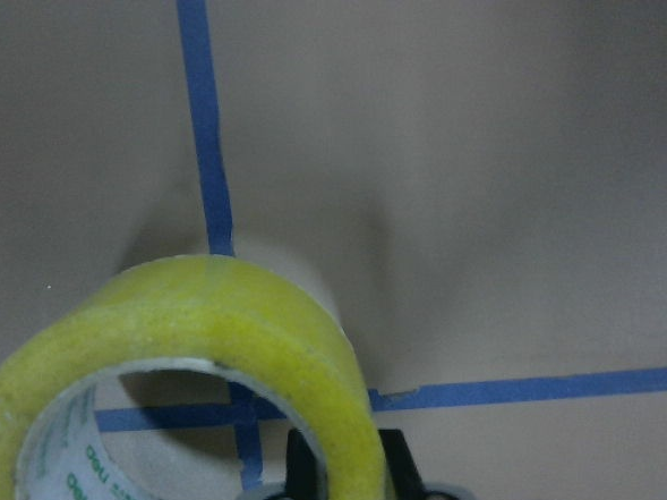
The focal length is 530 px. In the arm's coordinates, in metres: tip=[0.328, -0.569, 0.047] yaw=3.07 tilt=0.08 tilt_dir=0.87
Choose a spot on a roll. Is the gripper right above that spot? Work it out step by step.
Roll: at (41, 482)
Going straight down, the gripper lands at: (346, 463)
Gap right in the picture ≈ -0.092 m
Gap up in the picture ≈ -0.003 m
Picture right, in the arm's axes = (cos(yaw), sin(yaw)) = (cos(3.07), sin(3.07)) = (-0.997, 0.072)
Picture up, in the arm's axes = (-sin(yaw), cos(yaw)) = (-0.072, -0.997)
Move = gap right × picture right + gap up × picture up = -0.092 × (-0.997, 0.072) + (-0.003) × (-0.072, -0.997) = (0.092, -0.004) m
Goal = tip + move = (0.328, -0.569) + (0.092, -0.004) = (0.420, -0.573) m
Distance to move = √(0.092² + (-0.004)²) = 0.092 m
Lined up (within 0.02 m)? 0.092 ≥ 0.02, so no
